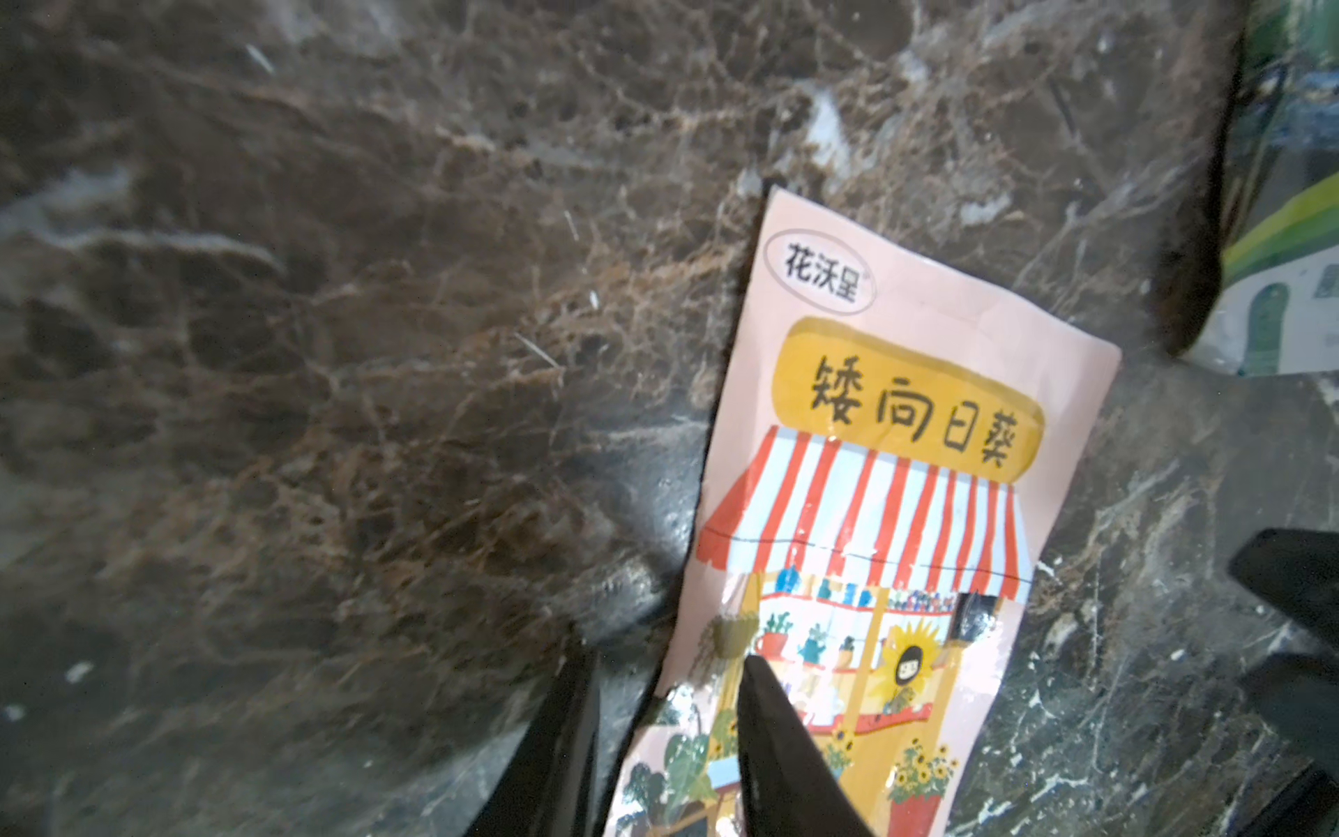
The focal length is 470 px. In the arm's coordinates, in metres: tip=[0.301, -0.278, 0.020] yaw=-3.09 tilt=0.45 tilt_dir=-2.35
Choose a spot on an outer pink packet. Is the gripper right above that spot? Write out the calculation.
Outer pink packet: pixel (913, 393)
Where the gripper would land: (650, 656)
Error right in the picture ~ 0.064 m
Error up in the picture ~ 0.052 m
Picture right, in the arm's axes = (cos(yaw), sin(yaw)) = (cos(-3.09), sin(-3.09)) = (-0.999, -0.052)
Picture up, in the arm's axes = (-sin(yaw), cos(yaw)) = (0.052, -0.999)
Move = error right * picture right + error up * picture up = 0.064 * (-0.999, -0.052) + 0.052 * (0.052, -0.999) = (-0.061, -0.055) m
New position = tip + move = (0.301, -0.278) + (-0.061, -0.055) = (0.240, -0.333) m
Distance to move = sqrt((-0.061)**2 + (-0.055)**2) = 0.082 m
Lined up (within 0.02 m)? 0.082 >= 0.02, so no
